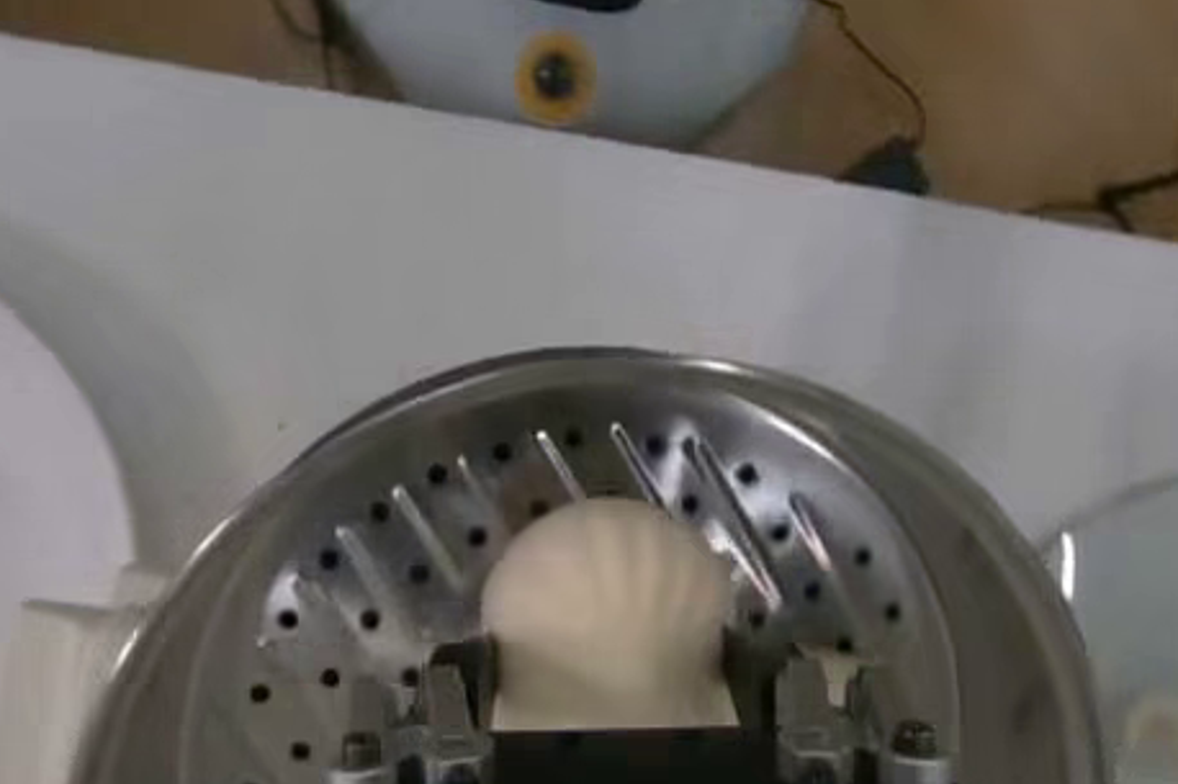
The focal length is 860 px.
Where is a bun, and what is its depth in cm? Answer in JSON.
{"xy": [610, 589], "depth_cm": 23.6}
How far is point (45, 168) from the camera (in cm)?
39.0
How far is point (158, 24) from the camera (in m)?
1.070
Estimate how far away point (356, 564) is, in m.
0.267
